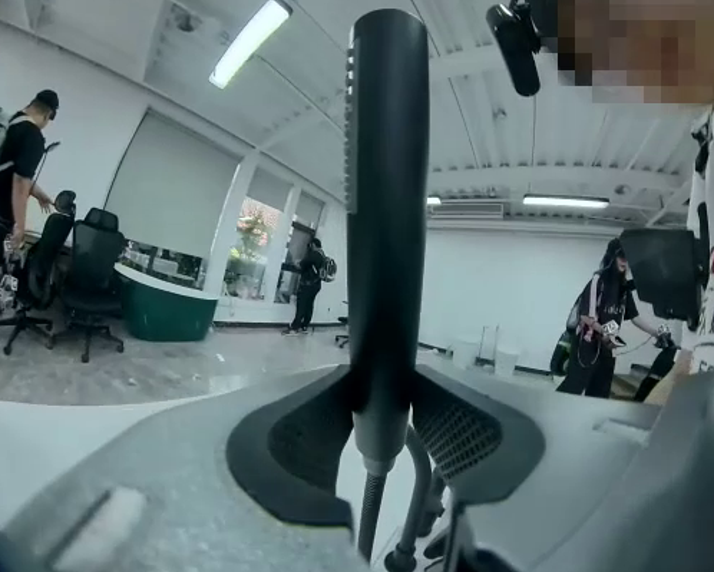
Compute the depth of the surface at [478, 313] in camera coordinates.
363.8 centimeters
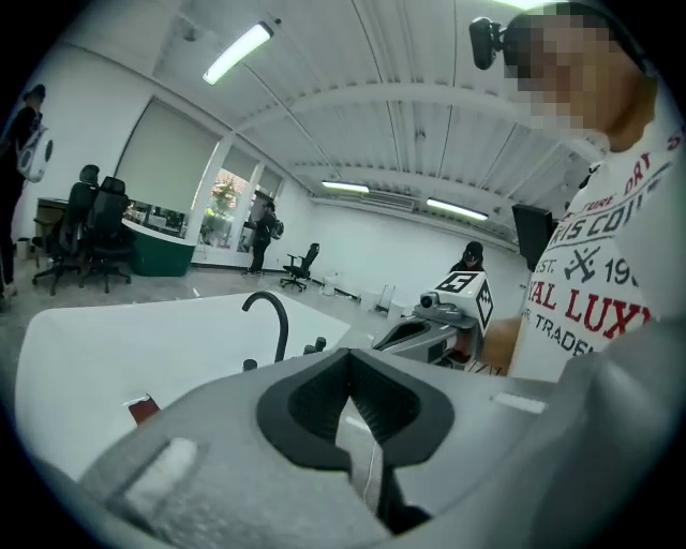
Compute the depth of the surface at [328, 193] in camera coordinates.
444.2 centimeters
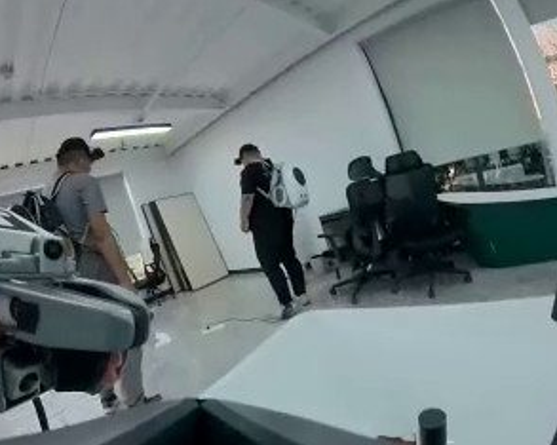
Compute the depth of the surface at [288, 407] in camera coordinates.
80.6 centimeters
